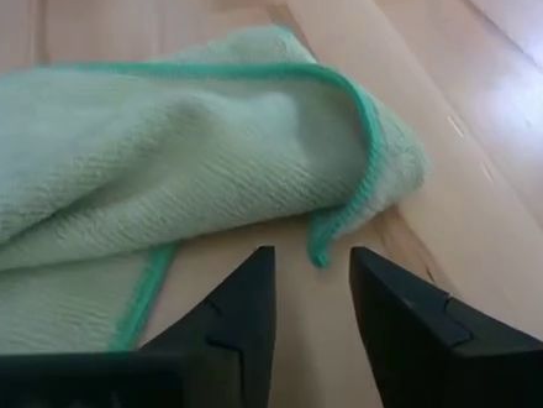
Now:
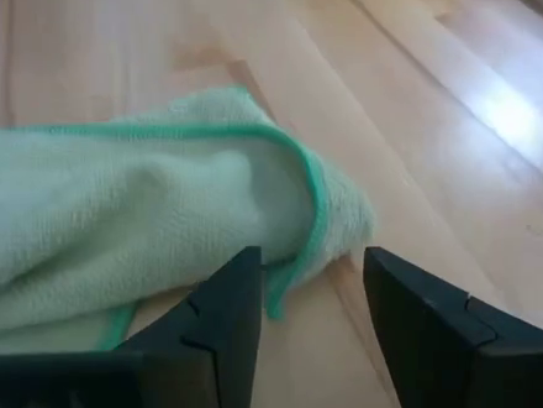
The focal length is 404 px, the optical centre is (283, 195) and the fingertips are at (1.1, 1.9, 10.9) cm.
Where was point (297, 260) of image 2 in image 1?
[345, 206]
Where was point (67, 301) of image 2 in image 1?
[107, 237]
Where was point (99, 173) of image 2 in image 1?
[139, 110]
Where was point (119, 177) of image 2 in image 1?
[159, 114]
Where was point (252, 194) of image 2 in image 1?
[300, 135]
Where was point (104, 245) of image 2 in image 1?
[145, 182]
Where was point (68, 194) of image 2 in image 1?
[108, 130]
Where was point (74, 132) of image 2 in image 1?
[111, 70]
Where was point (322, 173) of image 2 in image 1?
[378, 116]
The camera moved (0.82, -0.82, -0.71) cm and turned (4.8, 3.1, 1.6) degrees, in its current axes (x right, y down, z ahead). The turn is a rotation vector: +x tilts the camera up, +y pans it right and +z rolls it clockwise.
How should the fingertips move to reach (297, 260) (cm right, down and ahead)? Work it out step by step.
In image 1: (345, 206)
Lens distortion: small
Corrected for the turn = (345, 206) rotated by (-4.8, -3.1, -1.6) degrees = (324, 238)
Parallax in x = 324 - 297 = 27 px
Pixels from centre = 324 - 283 = 41 px
Depth = (focal length * move right - pixels from centre * move ahead) / parallax = (404 * 0.82 - 41 * (-0.71)) / 27 = (331.28 - (-29.11)) / 27 = 360.39 / 27 = 13.3 cm
Right of the camera = (x - centre x) * depth / focal length = (297 - 283) * 13.3 / 404 = 0.5 cm
Down from the camera = (y - centre y) * depth / focal length = (260 - 195) * 13.3 / 404 = 2.1 cm
From the fingertips = (right, down, depth) - fingertips = (0.5, 2.1, 13.3) - (1.1, 1.9, 10.9) = (-0.6, 0.2, 2.4) cm
Between the fingers? no
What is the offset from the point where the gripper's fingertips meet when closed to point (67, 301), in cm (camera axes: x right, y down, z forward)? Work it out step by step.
In image 1: (107, 237)
Lens distortion: small
Corrected for the turn = (107, 237) rotated by (-4.8, -3.1, -1.6) degrees = (80, 279)
Parallax in y = 279 - 301 = -22 px
Pixels from centre = 279 - 195 = 84 px
Depth = (focal length * move down - pixels from centre * move ahead) / parallax = (404 * (-0.82) - 84 * (-0.71)) / (-22) = (-331.28 - (-59.64)) / (-22) = -271.64 / (-22) = 12.3 cm
Right of the camera = (x - centre x) * depth / focal length = (67 - 283) * 12.3 / 404 = -6.6 cm
Down from the camera = (y - centre y) * depth / focal length = (301 - 195) * 12.3 / 404 = 3.2 cm
From the fingertips = (right, down, depth) - fingertips = (-6.6, 3.2, 12.3) - (1.1, 1.9, 10.9) = (-7.7, 1.3, 1.4) cm
Between the fingers? no
